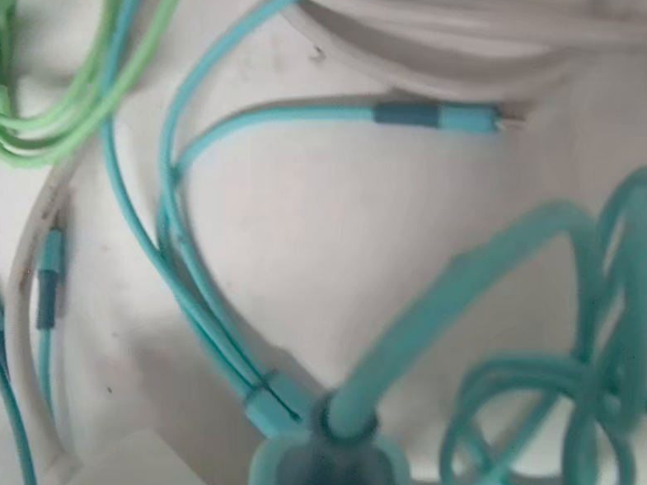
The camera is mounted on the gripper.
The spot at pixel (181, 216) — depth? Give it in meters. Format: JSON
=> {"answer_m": 0.174}
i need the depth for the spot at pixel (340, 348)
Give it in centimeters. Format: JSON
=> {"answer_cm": 15.5}
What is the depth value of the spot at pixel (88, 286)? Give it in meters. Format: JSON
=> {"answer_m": 0.188}
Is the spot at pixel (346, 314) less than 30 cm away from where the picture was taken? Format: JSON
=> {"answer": true}
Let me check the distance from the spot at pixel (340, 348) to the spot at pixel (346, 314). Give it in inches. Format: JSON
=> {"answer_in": 0.4}
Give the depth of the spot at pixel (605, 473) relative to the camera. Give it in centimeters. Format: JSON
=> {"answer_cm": 13.0}
